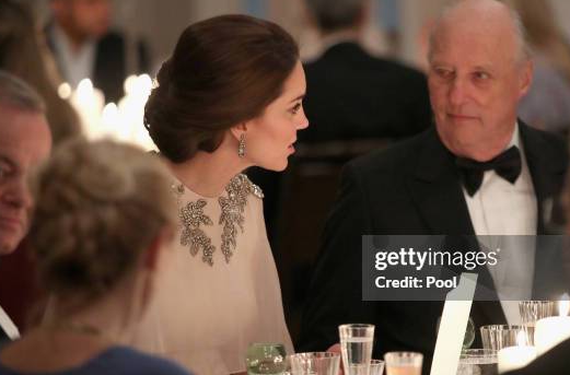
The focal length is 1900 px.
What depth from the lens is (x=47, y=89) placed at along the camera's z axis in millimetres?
8094

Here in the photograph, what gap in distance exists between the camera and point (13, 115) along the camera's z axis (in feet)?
15.5

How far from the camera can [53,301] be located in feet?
10.6

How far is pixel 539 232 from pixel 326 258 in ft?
2.23

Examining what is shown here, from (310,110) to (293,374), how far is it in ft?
15.3

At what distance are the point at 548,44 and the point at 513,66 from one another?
4.00m

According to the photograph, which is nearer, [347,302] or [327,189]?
[347,302]

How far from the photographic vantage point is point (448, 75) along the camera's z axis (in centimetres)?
608

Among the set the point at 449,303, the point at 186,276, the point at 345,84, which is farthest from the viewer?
the point at 345,84

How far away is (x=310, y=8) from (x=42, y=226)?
603 centimetres

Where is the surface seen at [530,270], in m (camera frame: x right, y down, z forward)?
(0.76, 0.26, 5.87)

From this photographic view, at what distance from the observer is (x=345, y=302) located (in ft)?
19.0

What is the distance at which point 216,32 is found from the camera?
5.19 m

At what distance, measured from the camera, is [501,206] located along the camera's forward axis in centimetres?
604

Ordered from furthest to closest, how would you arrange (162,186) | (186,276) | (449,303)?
(186,276) → (449,303) → (162,186)

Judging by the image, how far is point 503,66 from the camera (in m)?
6.13

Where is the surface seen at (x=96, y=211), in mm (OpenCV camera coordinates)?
(-300, 38, 3030)

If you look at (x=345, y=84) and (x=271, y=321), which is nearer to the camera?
(x=271, y=321)

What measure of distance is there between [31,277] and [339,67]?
2.89 m

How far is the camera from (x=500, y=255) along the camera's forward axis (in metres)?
5.90

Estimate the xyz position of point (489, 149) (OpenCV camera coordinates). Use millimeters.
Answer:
(654, -122, 6061)

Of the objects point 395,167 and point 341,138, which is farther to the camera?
point 341,138

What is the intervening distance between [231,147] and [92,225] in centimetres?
234
